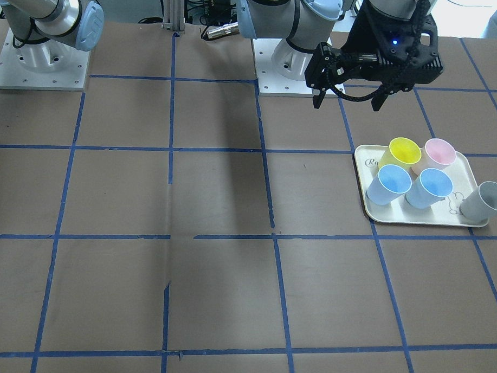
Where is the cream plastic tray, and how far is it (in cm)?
(368, 158), 98.1 cm
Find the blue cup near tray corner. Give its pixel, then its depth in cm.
(391, 180), 90.5 cm
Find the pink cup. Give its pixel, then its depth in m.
(436, 153), 0.944 m
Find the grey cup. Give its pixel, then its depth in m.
(488, 198), 0.885 m
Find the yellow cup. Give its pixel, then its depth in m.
(402, 152), 0.937 m
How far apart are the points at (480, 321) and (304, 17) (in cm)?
79.0
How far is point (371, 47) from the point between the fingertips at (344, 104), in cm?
13.3
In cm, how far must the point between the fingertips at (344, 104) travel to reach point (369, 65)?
17.3
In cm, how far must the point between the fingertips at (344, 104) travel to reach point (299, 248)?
38.0
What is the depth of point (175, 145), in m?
0.98
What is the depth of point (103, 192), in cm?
90.2
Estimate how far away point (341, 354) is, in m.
0.74
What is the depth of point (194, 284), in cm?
80.1
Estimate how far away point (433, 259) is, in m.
0.86
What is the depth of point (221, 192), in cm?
91.1
